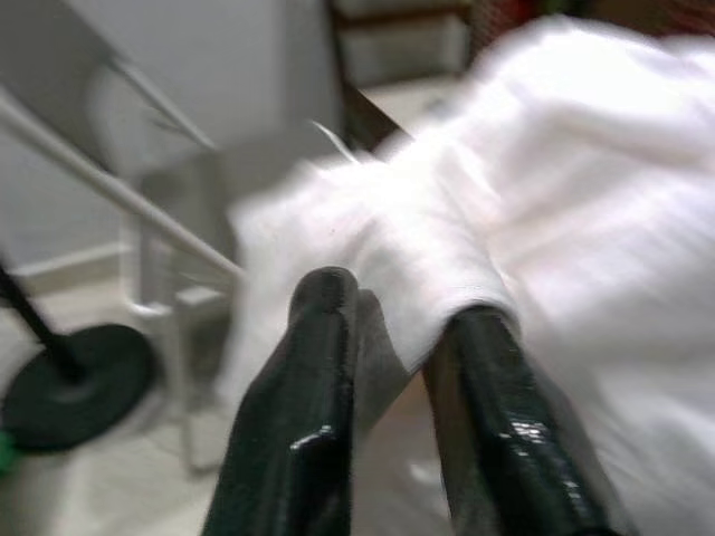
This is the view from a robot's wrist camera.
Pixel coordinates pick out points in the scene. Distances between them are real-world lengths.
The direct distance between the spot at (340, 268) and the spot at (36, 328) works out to 94.7 cm.
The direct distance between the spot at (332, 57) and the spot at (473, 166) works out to 88.0 cm.
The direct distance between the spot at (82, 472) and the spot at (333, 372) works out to 101.8 cm.
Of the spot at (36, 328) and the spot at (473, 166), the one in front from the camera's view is the spot at (473, 166).
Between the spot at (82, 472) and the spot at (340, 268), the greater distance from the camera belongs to the spot at (82, 472).
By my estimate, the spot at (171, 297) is 55.3 cm from the camera.
